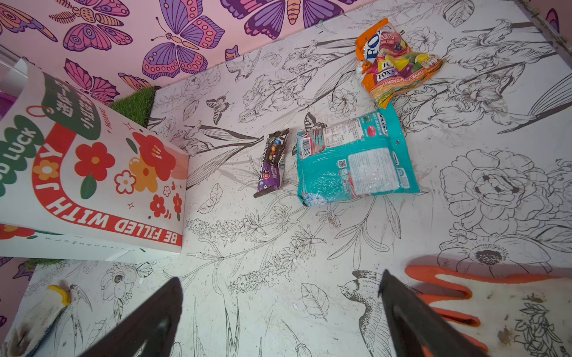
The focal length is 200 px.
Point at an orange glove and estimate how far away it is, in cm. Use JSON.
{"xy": [495, 308], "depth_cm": 19.9}
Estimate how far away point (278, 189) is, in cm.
32.8
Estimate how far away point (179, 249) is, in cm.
38.2
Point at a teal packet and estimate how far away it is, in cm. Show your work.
Location: (352, 163)
Edge pixels: (299, 178), (406, 147)
Apparent size = √((406 − 299)² + (178 − 147)²) = 111 px
Actual size ≈ 16.4 cm
Distance from the camera = focal length × actual size / apparent size = 200 × 16.4 / 111 = 29.5 cm
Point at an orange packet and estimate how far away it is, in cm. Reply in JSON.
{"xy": [393, 58], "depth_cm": 32.2}
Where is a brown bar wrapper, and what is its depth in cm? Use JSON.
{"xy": [272, 163], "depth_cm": 35.5}
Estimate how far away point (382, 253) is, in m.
0.268
